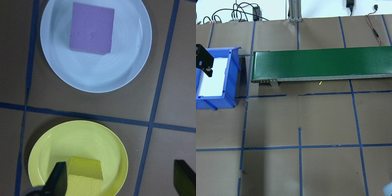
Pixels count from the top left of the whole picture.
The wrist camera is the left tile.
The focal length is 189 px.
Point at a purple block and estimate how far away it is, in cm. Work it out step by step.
Position in the image: (92, 27)
Opposite edges: (71, 27), (112, 30)
Apparent size = √((112 - 71)² + (30 - 27)²) = 41 px
True size ≈ 6.4 cm
Distance from the camera = focal length × true size / apparent size = 189 × 6.4 / 41 = 29.5 cm
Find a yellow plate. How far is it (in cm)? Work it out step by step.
Position in the image: (51, 151)
Opposite edges: (32, 149), (127, 163)
Apparent size = √((127 - 32)² + (163 - 149)²) = 96 px
True size ≈ 18.7 cm
Distance from the camera = focal length × true size / apparent size = 189 × 18.7 / 96 = 36.8 cm
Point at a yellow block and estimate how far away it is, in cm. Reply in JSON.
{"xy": [84, 173], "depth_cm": 33.5}
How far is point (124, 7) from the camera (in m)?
0.34
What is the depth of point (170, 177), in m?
0.42
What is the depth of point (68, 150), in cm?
37.0
